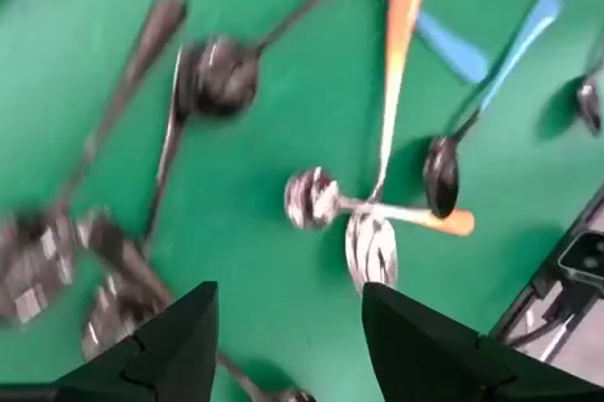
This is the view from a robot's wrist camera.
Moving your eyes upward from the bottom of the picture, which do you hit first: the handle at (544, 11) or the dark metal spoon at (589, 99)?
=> The dark metal spoon
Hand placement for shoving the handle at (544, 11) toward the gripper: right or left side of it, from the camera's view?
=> Right
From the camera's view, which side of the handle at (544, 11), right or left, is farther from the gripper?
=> Right
